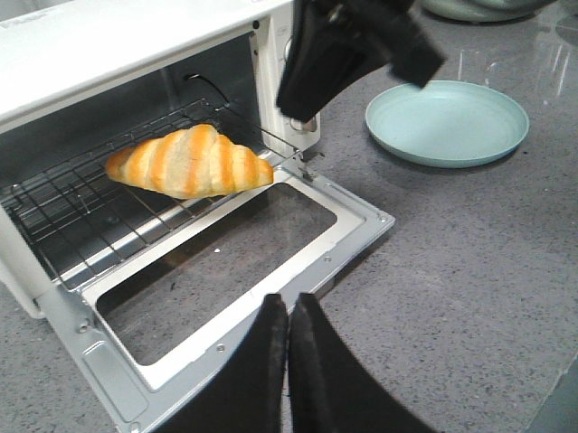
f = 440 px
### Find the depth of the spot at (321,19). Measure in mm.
243 mm.

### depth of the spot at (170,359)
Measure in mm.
330 mm.

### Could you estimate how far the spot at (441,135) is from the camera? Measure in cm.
56.4 cm.

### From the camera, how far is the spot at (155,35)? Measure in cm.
34.3 cm.

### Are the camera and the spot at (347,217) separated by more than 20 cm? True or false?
True.

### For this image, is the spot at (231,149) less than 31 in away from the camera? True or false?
True.

